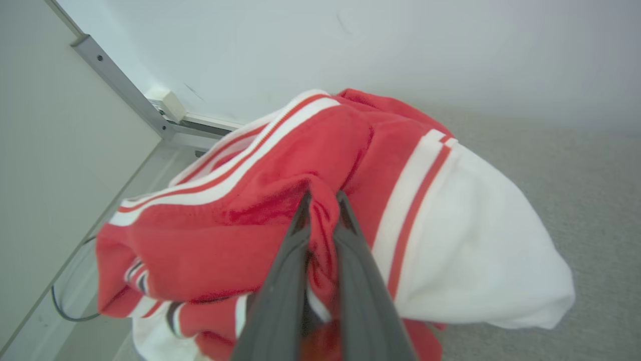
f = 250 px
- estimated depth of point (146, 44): 21.7 inches
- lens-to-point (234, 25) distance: 16.8 inches
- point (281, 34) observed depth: 16.1 inches
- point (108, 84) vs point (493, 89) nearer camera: point (493, 89)
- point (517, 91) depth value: 13.3 inches
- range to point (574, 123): 13.2 inches
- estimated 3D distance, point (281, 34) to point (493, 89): 13.7 inches
